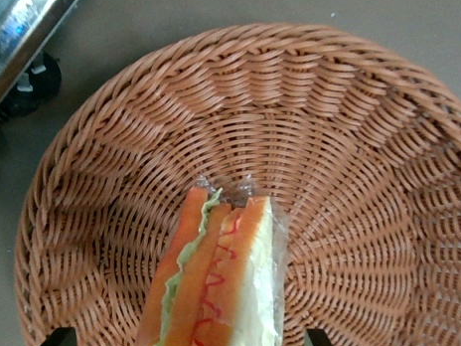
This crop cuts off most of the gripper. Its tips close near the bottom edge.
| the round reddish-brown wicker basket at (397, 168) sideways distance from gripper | right 0.13 m |
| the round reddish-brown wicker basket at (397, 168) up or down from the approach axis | up |
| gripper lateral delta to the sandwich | right 0.01 m |
